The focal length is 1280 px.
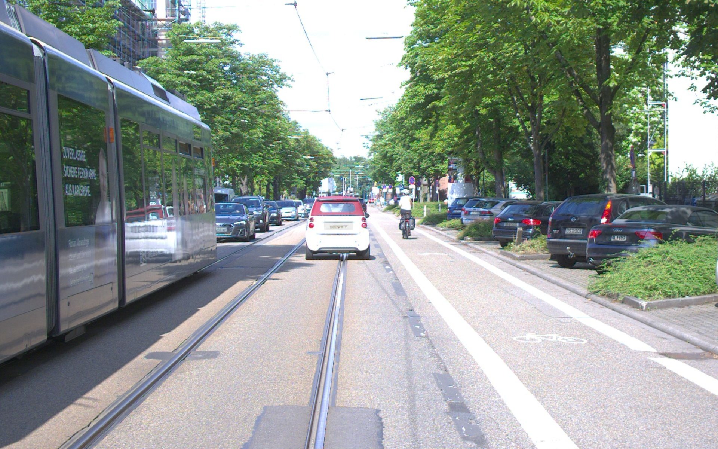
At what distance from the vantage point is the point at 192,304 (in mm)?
18518

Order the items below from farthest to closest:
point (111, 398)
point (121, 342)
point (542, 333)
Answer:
point (542, 333), point (121, 342), point (111, 398)

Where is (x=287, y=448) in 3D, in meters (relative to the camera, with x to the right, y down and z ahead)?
(-0.42, 1.37, 7.77)

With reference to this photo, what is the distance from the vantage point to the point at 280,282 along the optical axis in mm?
23050

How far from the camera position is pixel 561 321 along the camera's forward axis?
16446 millimetres

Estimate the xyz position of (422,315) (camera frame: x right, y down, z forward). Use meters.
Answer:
(0.86, 1.24, 16.72)

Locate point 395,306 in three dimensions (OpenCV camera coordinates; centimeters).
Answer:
(54, 120, 1789)

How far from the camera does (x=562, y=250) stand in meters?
27.1

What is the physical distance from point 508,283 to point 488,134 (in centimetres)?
3921

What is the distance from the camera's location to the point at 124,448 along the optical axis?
308 inches

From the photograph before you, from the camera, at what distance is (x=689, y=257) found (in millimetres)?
19505

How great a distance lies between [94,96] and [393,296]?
301 inches

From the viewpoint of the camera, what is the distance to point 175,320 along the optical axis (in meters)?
16.0

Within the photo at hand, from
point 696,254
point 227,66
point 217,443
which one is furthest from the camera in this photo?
point 227,66

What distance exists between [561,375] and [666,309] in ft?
20.8

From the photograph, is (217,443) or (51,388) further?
(51,388)

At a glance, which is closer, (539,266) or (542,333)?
(542,333)

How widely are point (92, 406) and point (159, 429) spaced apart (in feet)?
3.76

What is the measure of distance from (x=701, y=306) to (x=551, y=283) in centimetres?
566

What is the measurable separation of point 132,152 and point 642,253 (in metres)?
9.10

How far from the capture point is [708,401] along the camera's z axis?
32.8 ft

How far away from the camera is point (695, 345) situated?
13991mm

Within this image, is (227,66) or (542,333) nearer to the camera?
(542,333)
